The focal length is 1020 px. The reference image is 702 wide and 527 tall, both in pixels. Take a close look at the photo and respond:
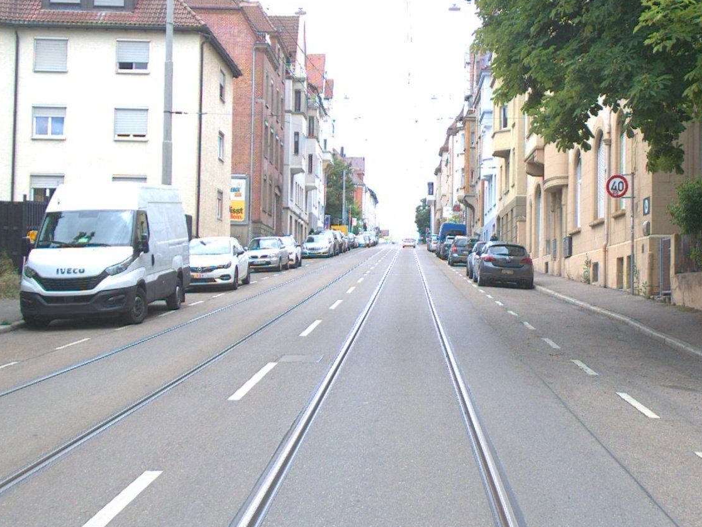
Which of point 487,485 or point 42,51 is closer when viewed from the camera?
point 487,485

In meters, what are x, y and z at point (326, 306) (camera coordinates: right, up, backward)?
(-0.55, -0.91, -22.84)

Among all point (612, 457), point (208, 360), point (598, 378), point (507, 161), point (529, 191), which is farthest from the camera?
point (507, 161)

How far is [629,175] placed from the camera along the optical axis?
87.6 ft

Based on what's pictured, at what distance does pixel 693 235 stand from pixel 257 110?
151 feet

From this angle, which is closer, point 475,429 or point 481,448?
point 481,448

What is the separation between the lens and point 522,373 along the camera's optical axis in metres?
11.9

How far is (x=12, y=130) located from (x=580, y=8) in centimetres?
3342

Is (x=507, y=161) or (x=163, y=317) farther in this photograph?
(x=507, y=161)

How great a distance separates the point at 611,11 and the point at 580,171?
22.6 metres

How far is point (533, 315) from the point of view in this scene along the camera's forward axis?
2055 centimetres

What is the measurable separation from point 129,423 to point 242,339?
7.09 meters

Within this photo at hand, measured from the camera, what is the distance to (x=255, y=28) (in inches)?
2530

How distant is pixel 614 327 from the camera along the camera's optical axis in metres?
18.7

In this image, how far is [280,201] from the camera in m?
74.1

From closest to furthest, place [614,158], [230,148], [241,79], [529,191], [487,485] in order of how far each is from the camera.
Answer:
[487,485]
[614,158]
[529,191]
[230,148]
[241,79]

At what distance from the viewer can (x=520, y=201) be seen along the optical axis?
53.7 metres

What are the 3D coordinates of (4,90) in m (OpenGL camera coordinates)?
(-14.81, 7.10, -44.75)

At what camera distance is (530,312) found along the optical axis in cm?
2122

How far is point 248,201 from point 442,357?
168 feet

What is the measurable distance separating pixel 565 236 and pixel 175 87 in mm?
18294

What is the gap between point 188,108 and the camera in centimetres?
4446

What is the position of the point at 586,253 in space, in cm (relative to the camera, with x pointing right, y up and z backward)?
(767, 31, -3267)
